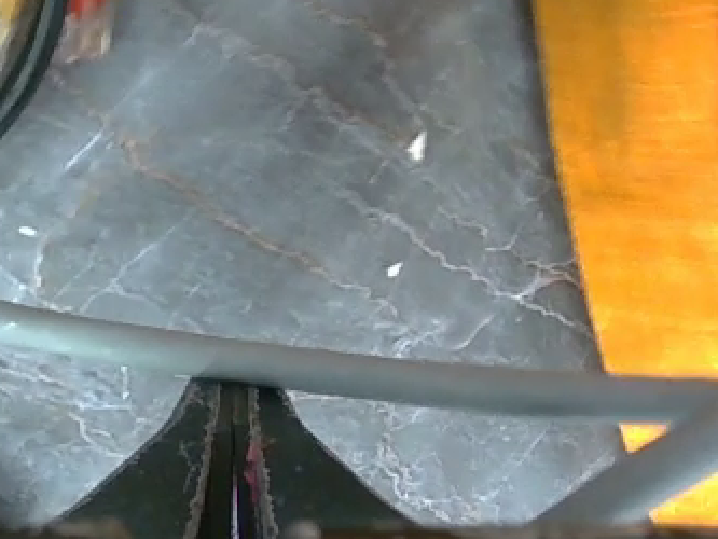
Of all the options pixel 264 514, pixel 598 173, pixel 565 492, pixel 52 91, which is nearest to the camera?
pixel 264 514

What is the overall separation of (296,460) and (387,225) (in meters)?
0.10

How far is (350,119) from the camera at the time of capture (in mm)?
179

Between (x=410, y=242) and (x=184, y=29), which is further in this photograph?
(x=410, y=242)

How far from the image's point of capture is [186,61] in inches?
6.35

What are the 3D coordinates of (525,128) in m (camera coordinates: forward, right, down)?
(0.196, 0.037, -0.032)

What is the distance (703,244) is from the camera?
0.561ft

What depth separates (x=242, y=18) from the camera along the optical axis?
162mm

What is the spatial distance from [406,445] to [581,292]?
0.06m

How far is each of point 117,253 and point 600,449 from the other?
15.1 cm

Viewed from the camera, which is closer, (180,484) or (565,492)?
(180,484)

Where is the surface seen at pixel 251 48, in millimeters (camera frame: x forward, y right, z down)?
(165, -21, -44)

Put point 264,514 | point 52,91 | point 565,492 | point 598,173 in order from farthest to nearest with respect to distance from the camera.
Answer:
point 565,492 > point 598,173 > point 52,91 > point 264,514

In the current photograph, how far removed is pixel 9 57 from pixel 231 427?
84mm

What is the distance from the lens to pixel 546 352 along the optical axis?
0.745 feet

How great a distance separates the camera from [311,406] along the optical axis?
207mm

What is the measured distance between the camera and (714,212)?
0.17m

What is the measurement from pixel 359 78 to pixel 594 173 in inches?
2.09

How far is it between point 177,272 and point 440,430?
86mm

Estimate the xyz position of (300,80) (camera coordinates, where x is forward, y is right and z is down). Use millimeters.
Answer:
(172, -12, -39)

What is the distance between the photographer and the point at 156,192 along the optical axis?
17.0 centimetres

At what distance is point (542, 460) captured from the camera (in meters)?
0.24

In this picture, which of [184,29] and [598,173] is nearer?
[184,29]
